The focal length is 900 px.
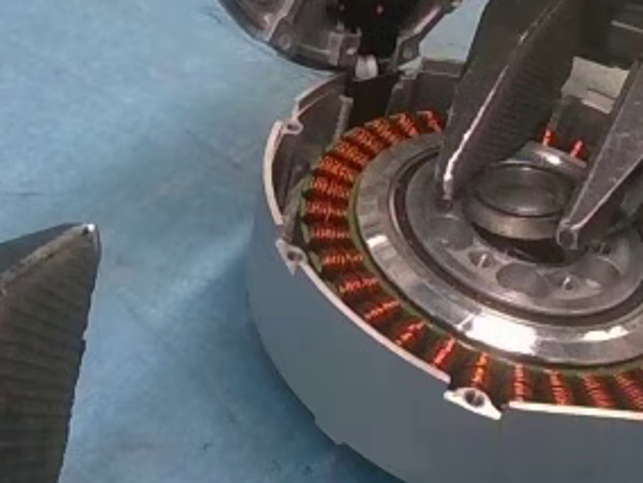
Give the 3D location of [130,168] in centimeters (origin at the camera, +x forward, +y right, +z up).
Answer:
(19.3, -4.2, 1.6)

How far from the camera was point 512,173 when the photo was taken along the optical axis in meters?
0.164

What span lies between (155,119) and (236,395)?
3.13 inches

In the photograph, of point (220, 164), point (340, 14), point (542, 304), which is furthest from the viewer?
point (220, 164)

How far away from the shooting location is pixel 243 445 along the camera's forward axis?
0.150m

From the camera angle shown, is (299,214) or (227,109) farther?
(227,109)

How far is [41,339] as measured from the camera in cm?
8.6

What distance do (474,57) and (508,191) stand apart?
2.6 cm

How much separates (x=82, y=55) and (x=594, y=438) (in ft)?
0.508

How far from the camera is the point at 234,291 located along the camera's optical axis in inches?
6.84

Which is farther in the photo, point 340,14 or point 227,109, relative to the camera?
point 227,109

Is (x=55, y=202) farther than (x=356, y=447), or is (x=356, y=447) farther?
(x=55, y=202)

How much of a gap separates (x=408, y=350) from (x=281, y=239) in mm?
26

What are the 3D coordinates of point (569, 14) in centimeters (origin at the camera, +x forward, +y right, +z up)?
(17.0, 4.8, 4.4)

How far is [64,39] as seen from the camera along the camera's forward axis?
8.89 inches

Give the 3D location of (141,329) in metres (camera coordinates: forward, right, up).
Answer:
(0.162, -0.032, -0.016)

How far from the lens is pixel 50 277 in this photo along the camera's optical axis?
8.9cm

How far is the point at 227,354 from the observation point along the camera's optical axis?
16.3cm

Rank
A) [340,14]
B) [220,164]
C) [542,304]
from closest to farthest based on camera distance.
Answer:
[542,304] < [340,14] < [220,164]

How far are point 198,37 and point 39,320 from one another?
166mm

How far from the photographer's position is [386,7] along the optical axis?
17.0 centimetres

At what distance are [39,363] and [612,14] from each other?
13.7 centimetres

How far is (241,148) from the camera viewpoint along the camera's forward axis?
20.6cm
